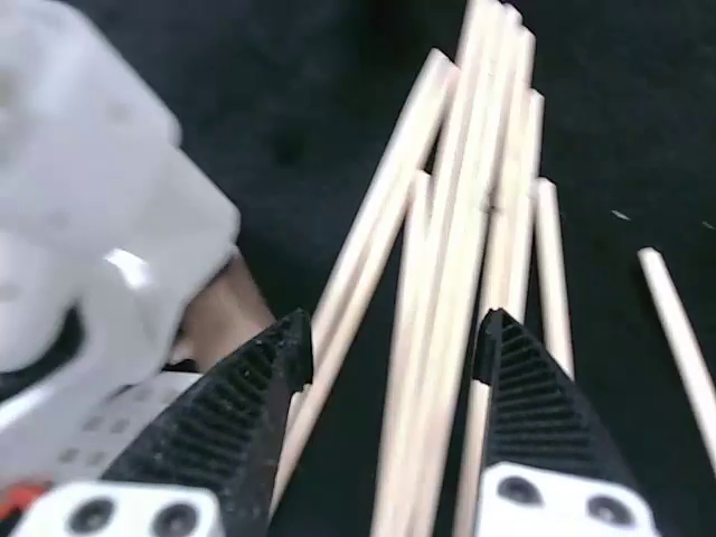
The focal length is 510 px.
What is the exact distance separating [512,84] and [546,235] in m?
0.058

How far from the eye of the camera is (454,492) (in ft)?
0.482

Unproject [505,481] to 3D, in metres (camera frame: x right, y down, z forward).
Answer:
(0.024, 0.034, 0.079)

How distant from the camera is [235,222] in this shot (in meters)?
0.176

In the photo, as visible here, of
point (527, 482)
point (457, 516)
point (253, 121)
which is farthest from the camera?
point (253, 121)

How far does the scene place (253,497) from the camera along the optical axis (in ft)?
0.291

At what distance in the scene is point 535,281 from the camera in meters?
0.161

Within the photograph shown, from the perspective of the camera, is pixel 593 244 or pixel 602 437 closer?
pixel 602 437

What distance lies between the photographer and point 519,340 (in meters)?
0.113

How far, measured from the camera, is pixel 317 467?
156 millimetres

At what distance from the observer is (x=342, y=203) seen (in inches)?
7.13

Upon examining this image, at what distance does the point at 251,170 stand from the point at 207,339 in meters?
0.065

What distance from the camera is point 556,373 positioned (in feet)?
0.337

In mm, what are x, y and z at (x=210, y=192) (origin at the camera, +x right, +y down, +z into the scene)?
(-44, -22, 160)

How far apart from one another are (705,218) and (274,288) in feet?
0.455

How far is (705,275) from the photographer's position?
5.96 inches

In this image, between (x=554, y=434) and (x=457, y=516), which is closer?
(x=554, y=434)

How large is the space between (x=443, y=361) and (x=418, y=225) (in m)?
0.046

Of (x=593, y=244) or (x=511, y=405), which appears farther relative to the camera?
(x=593, y=244)

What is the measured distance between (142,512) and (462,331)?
10.9 cm

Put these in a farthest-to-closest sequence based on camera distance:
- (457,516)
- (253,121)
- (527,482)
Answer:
(253,121) > (457,516) > (527,482)

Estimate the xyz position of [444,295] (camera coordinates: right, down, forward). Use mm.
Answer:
(30, 11, 163)

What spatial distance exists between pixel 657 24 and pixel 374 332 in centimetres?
14.6
